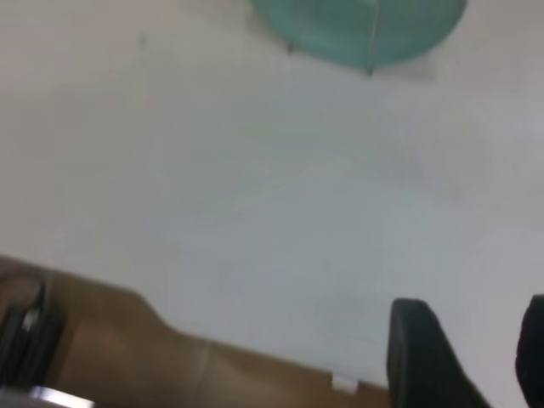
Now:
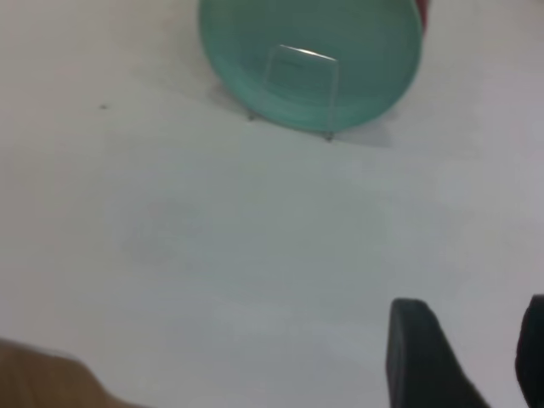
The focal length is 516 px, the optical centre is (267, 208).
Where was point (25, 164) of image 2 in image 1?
[74, 106]
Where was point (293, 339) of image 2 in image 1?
[326, 278]
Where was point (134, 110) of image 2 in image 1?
[173, 45]
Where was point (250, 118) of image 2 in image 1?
[289, 49]
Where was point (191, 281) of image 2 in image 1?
[233, 223]
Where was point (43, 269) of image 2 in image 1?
[101, 210]
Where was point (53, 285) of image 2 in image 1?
[111, 225]
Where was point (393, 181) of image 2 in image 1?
[432, 120]
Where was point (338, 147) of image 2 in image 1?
[379, 83]
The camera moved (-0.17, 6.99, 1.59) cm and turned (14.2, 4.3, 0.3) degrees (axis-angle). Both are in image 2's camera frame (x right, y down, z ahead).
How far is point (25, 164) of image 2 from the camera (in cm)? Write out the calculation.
Match in image 1: (74, 106)
Lens distortion: small
Without the rotation = (74, 106) rotated by (-14.2, -4.3, -0.3) degrees = (32, 235)
Shift in y = 235 - 164 = 71 px
Pixels from centre = 235 - 208 = 27 px
Depth = (focal length * move down - pixels from centre * move ahead) / shift = (516 * 6.99 - 27 * 1.59) / 71 = (3606.84 - 42.93) / 71 = 3563.91 / 71 = 50.2 cm
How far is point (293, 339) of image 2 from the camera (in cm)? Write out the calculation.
Match in image 1: (326, 278)
Lens distortion: small
Without the rotation = (326, 278) rotated by (-14.2, -4.3, -0.3) degrees = (290, 415)
Shift in y = 415 - 339 = 76 px
Pixels from centre = 415 - 208 = 207 px
Depth = (focal length * move down - pixels from centre * move ahead) / shift = (516 * 6.99 - 207 * 1.59) / 76 = (3606.84 - 329.13) / 76 = 3277.71 / 76 = 43.1 cm
